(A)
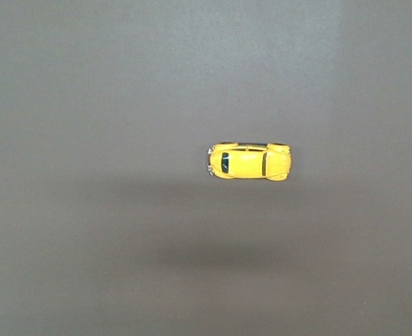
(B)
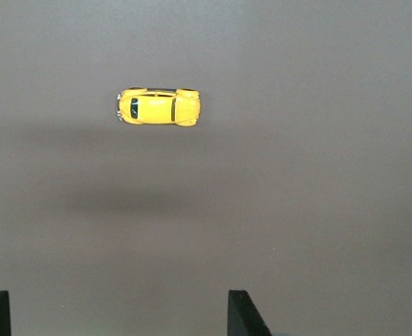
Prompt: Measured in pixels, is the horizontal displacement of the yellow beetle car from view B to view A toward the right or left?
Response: right

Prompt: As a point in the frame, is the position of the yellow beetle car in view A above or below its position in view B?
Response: below

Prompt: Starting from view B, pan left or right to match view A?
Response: left

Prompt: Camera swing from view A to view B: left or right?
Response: right

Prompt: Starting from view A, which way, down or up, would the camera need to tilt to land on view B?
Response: down

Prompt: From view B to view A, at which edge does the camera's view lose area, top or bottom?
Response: bottom

